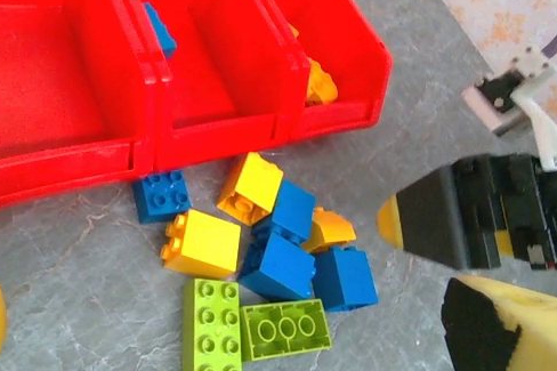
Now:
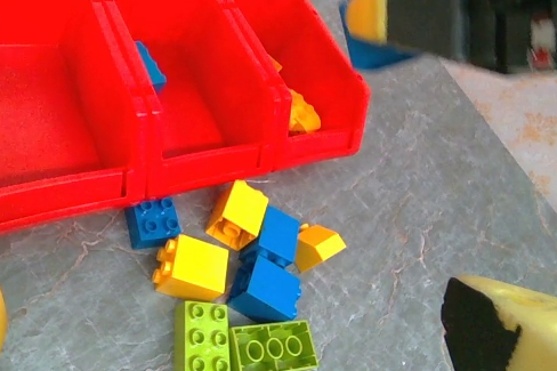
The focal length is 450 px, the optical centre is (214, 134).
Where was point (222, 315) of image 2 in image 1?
[232, 294]
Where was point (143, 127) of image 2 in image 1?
[151, 95]
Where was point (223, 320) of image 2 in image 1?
[234, 298]
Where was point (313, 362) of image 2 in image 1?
[326, 342]
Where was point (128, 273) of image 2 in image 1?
[135, 248]
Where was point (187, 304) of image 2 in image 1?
[197, 282]
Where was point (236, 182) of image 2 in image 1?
[250, 154]
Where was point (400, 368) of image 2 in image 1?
[413, 347]
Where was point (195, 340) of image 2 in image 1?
[205, 319]
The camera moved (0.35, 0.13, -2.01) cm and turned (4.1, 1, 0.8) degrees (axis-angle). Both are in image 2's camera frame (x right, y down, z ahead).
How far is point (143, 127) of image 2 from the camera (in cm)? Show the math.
Match in image 1: (151, 95)
Lens distortion: small
With the camera's turn undone = (151, 95) rotated by (-4.1, -1, -0.8) degrees = (143, 128)
Parallax in y = 128 - 127 = 1 px, too small to triangulate
Depth ≈ 29.4 cm
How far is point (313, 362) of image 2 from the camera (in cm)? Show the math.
Match in image 1: (326, 342)
Lens distortion: small
With the camera's turn undone = (326, 342) rotated by (-4.1, -1, -0.8) degrees = (325, 380)
Parallax in y = 380 - 362 = 18 px
Pixels from centre = 380 - 134 = 246 px
Depth = (focal length × move down - pixels from centre × move ahead) / parallax = (450 × 0.13 - 246 × (-2.01)) / 18 = (58.5 - (-494.46)) / 18 = 552.96 / 18 = 30.7 cm
